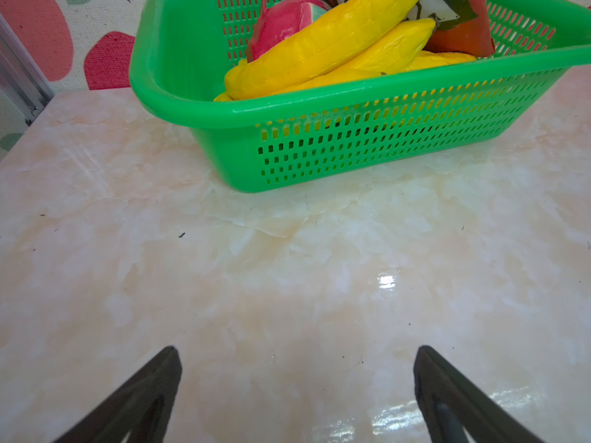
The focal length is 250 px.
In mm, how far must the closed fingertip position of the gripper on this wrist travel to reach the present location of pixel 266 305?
81

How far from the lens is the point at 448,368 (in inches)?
3.09

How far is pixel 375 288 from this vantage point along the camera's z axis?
17.7 cm

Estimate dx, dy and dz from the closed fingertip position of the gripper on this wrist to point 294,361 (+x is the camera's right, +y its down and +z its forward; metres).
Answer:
(-0.002, 0.032, 0.058)

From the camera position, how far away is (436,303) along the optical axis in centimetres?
17.0

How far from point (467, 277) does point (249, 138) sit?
0.181 m

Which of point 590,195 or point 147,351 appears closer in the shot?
point 147,351

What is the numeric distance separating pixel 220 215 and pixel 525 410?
0.759ft

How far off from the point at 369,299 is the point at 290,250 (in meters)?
0.068

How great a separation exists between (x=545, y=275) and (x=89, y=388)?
12.23 inches

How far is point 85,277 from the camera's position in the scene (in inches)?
7.52

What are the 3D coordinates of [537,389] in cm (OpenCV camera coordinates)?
(13.9, 9.0, 14.1)

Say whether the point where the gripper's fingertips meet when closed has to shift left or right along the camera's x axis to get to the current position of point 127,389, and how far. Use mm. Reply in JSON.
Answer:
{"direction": "left", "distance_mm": 49}

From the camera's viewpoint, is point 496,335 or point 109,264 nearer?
point 496,335

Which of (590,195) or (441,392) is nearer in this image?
(441,392)

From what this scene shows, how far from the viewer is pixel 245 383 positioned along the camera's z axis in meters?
0.149

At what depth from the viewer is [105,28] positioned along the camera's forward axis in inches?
12.69

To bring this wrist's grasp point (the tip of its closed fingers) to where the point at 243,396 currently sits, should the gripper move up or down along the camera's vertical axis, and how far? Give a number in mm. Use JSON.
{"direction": "down", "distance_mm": 46}

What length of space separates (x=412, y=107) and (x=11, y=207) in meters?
0.358

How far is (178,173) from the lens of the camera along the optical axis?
0.248 metres

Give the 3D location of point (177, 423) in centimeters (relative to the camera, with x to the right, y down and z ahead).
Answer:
(-6.5, 10.5, 14.0)

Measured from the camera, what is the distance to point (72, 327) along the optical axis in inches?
6.73

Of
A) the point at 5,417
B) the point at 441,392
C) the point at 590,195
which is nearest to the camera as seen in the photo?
the point at 441,392

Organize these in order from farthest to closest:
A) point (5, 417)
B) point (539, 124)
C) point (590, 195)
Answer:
point (539, 124) > point (590, 195) > point (5, 417)

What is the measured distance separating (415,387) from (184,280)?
0.519ft

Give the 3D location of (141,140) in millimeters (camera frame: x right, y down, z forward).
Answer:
(-174, -86, 281)

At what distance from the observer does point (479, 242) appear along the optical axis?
0.637 ft
